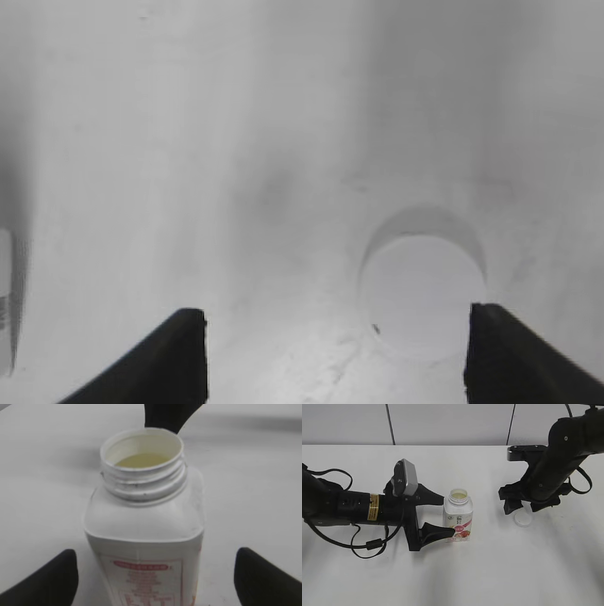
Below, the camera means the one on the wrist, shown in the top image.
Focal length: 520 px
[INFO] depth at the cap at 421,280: 6.0 in
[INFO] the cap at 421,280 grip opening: 1.4 in
